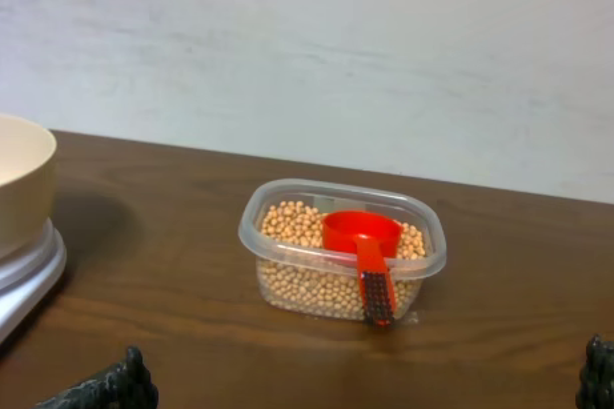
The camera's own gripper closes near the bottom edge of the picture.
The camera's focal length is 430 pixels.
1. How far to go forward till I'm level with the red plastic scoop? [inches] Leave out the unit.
8.9
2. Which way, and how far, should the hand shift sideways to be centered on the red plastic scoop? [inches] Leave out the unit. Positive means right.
-0.3
